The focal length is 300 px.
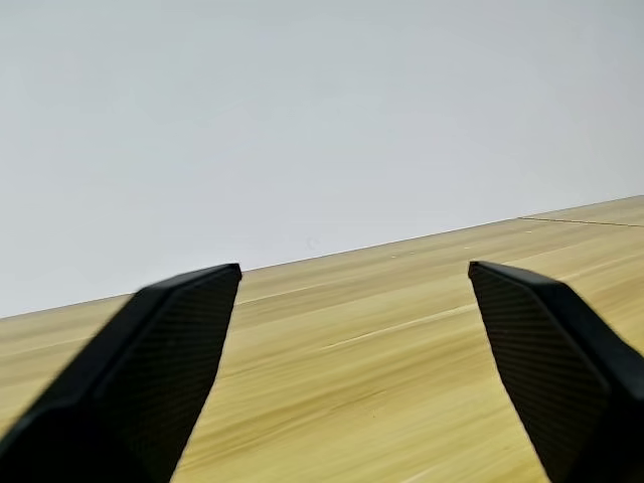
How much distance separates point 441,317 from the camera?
39.0 cm

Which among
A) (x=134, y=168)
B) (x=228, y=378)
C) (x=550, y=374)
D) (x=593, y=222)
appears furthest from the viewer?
(x=593, y=222)

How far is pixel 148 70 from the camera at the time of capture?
525 mm

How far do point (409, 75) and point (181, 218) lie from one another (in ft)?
1.89

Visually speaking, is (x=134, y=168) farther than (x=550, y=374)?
Yes

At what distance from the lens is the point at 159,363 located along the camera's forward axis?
0.201ft

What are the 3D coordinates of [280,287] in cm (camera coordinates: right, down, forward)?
(-9.8, 5.4, 57.5)

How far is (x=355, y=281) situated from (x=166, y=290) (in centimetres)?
50.5

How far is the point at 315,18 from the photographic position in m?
0.59

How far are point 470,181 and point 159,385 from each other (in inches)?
33.97

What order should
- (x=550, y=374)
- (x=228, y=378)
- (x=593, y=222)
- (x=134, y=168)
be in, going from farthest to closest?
(x=593, y=222) → (x=134, y=168) → (x=228, y=378) → (x=550, y=374)

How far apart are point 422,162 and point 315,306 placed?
0.49 m

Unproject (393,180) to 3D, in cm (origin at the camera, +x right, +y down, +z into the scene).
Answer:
(15.1, -19.0, 74.0)

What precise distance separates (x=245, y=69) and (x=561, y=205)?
907 mm

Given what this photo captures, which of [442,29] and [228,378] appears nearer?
[228,378]

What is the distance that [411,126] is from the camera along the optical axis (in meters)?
0.72

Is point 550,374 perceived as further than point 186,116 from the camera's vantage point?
No

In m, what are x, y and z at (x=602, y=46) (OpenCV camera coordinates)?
(0.713, -0.560, 0.783)

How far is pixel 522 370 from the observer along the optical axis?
72 mm

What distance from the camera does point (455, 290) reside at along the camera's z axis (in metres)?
0.47

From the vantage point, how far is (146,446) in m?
0.06

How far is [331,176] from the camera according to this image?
27.37 inches

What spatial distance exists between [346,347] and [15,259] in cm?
61.6
